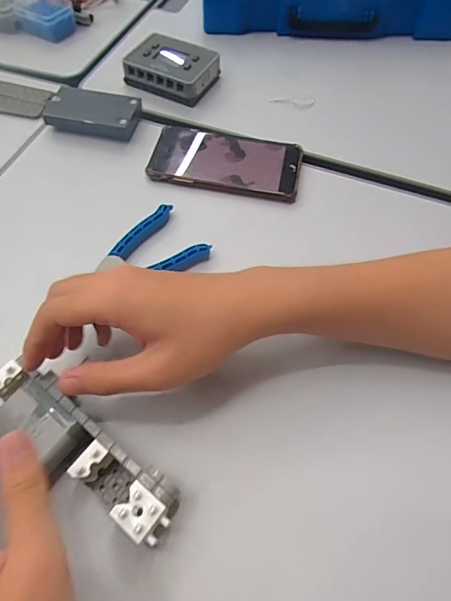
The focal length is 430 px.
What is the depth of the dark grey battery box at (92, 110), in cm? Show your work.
Opposite edges: (45, 106), (138, 122)
Real size across the line of sight ≈ 11.0 cm
Size in the image = √((138 − 45)² + (122 − 106)²) = 94 px
Depth = focal length × real size ÷ size in the image = 430 × 11.0 ÷ 94 = 50.3 cm
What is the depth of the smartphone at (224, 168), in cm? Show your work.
Opposite edges: (153, 152), (299, 174)
Real size across the line of sight ≈ 16.0 cm
Size in the image = √((299 − 153)² + (174 − 152)²) = 148 px
Depth = focal length × real size ÷ size in the image = 430 × 16.0 ÷ 148 = 46.5 cm
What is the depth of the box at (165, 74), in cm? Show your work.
Opposite edges: (125, 55), (213, 86)
Real size across the line of sight ≈ 11.6 cm
Size in the image = √((213 − 125)² + (86 − 55)²) = 93 px
Depth = focal length × real size ÷ size in the image = 430 × 11.6 ÷ 93 = 53.6 cm
